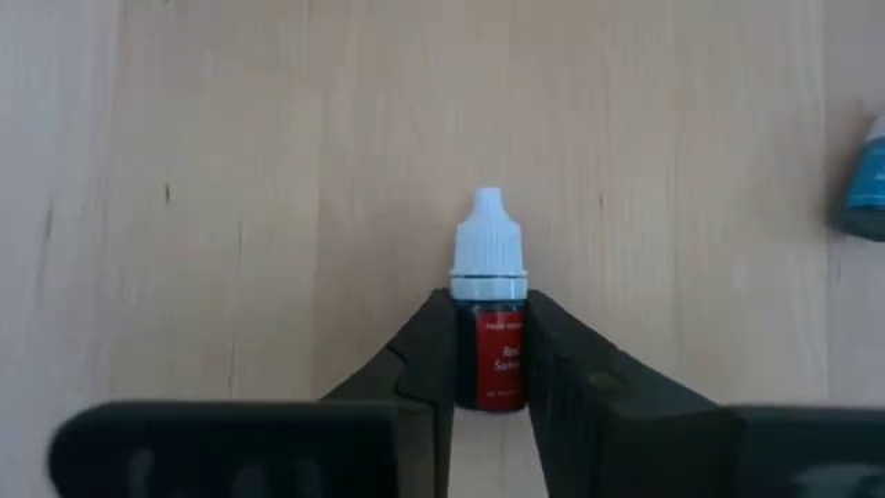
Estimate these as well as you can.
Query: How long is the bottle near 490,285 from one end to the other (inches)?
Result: 1.9 inches.
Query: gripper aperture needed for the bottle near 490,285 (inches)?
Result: 0.6 inches.
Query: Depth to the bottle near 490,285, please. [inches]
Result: 3.8 inches.
